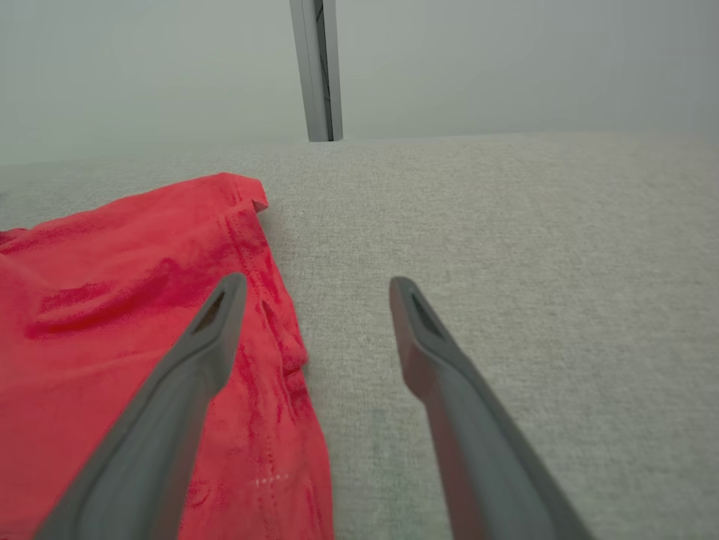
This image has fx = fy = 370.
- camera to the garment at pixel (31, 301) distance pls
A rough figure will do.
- 0.18 metres
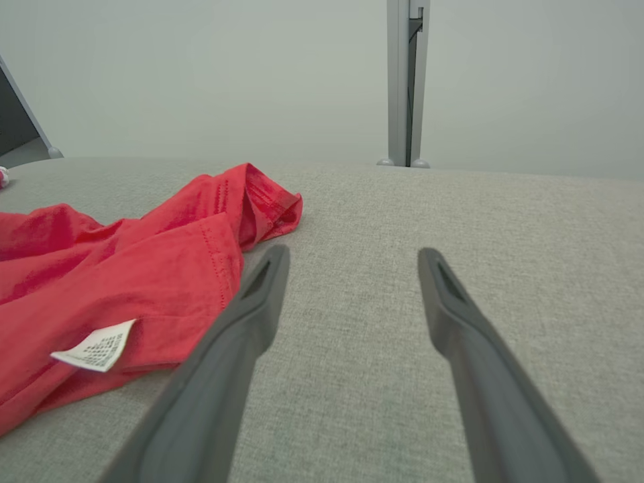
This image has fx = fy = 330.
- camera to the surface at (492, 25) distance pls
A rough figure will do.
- 0.46 metres
